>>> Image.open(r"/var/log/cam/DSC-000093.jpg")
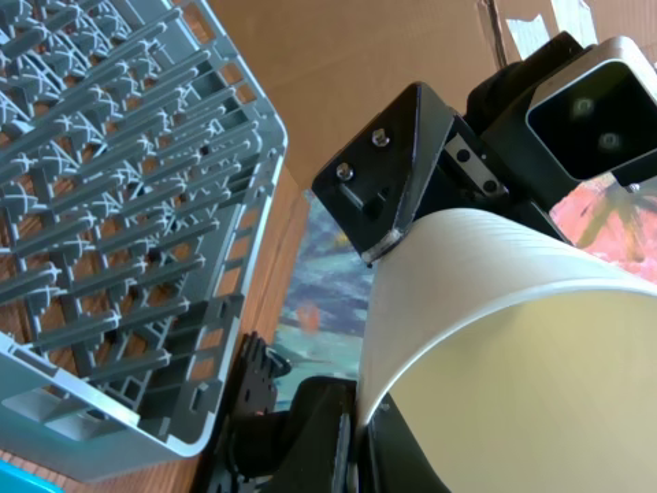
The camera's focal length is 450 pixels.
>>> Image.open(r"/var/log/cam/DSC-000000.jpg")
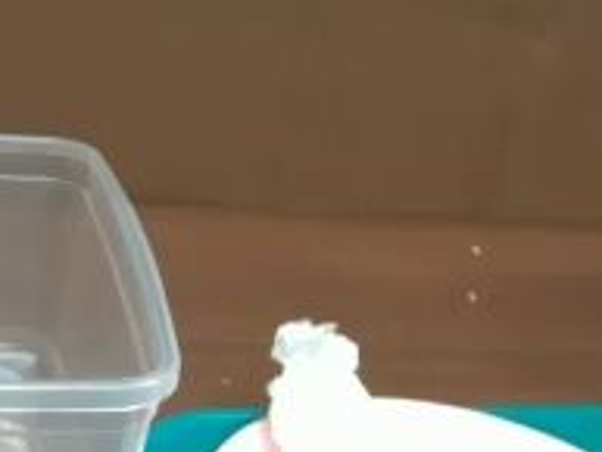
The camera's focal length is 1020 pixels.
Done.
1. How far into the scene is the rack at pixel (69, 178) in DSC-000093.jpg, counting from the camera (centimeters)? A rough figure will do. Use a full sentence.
The distance between the lens and the rack at pixel (69, 178) in DSC-000093.jpg is 42 centimetres.
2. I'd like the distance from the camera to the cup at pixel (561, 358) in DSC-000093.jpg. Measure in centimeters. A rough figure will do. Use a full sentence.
Looking through the camera, the cup at pixel (561, 358) in DSC-000093.jpg is about 13 centimetres away.
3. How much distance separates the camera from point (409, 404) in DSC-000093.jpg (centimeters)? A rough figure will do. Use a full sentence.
The camera sees point (409, 404) in DSC-000093.jpg at a depth of 13 centimetres.
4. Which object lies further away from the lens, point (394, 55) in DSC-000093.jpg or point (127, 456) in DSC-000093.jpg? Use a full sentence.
Between point (394, 55) in DSC-000093.jpg and point (127, 456) in DSC-000093.jpg, the greater distance from the camera belongs to point (394, 55) in DSC-000093.jpg.
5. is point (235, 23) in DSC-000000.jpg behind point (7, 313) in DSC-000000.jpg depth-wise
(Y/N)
Y
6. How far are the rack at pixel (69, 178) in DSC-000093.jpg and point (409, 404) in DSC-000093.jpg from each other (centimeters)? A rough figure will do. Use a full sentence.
The rack at pixel (69, 178) in DSC-000093.jpg and point (409, 404) in DSC-000093.jpg sit about 41 centimetres from each other.
